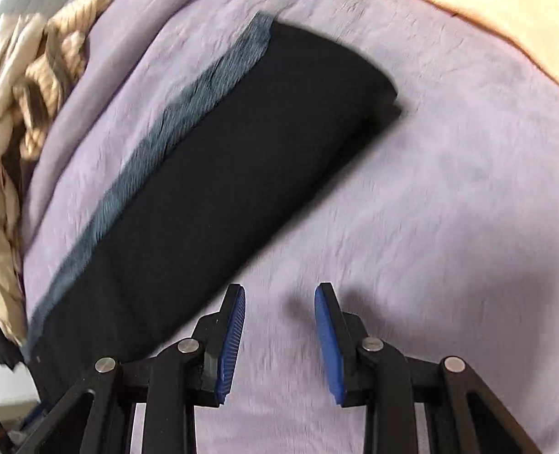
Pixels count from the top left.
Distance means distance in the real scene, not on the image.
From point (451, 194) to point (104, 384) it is 185 mm.
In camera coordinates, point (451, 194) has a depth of 145 mm.
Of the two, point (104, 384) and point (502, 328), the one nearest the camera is point (104, 384).
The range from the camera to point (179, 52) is 239 mm.
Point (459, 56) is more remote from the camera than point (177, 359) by 75 mm.
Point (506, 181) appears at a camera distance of 129 mm.
